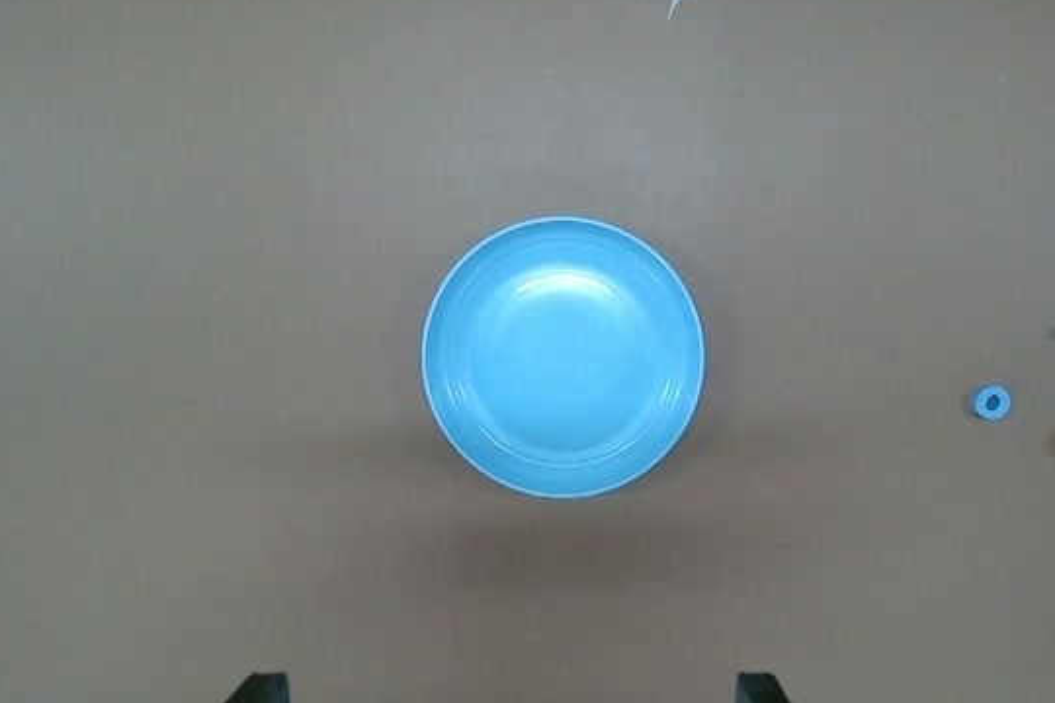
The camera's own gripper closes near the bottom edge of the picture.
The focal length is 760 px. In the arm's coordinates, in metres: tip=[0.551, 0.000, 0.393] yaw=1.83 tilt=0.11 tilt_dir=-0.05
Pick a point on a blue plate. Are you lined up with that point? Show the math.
Blue plate: pixel (563, 344)
Going straight down, the gripper lands at: (567, 383)
Gap right in the image ≈ -0.002 m
Gap up in the image ≈ 0.027 m
Image right, in the arm's axes = (cos(yaw), sin(yaw)) = (cos(1.83), sin(1.83)) = (-0.256, 0.967)
Image up, in the arm's axes = (-sin(yaw), cos(yaw)) = (-0.967, -0.256)
Move = gap right * image right + gap up * image up = -0.002 * (-0.256, 0.967) + 0.027 * (-0.967, -0.256) = (-0.026, -0.009) m
Target = tip + move = (0.551, 0.000) + (-0.026, -0.009) = (0.525, -0.009) m
Distance to move = sqrt((-0.026)^2 + (-0.009)^2) = 0.028 m
Lined up (within 0.02 m)? 0.028 >= 0.02, so no
